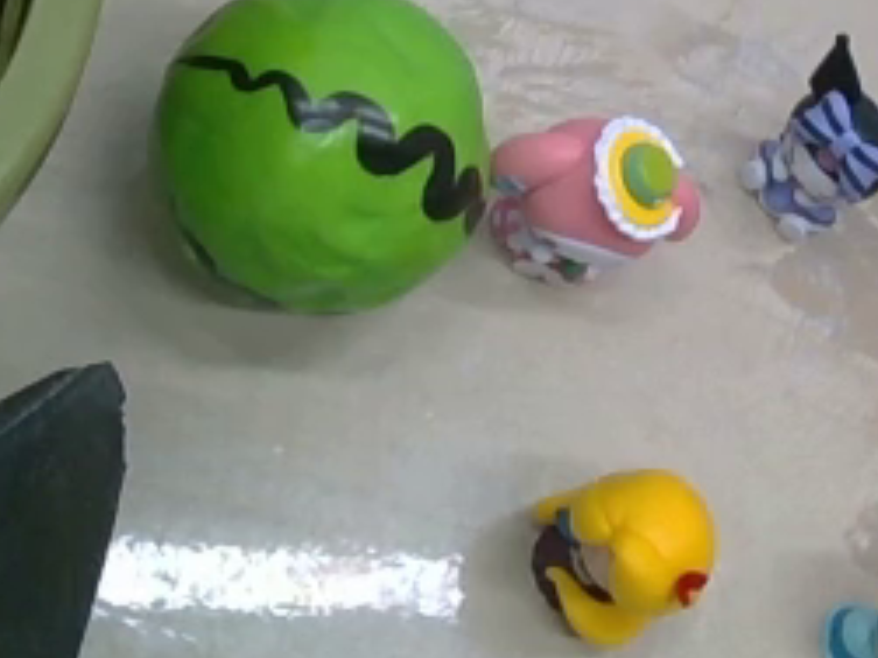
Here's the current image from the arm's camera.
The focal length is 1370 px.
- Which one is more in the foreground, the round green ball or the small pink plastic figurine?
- The round green ball.
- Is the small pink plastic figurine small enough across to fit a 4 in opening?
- Yep.
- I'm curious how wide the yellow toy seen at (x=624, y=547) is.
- 1.4 in.
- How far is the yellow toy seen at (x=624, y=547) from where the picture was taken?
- 12.4 in.
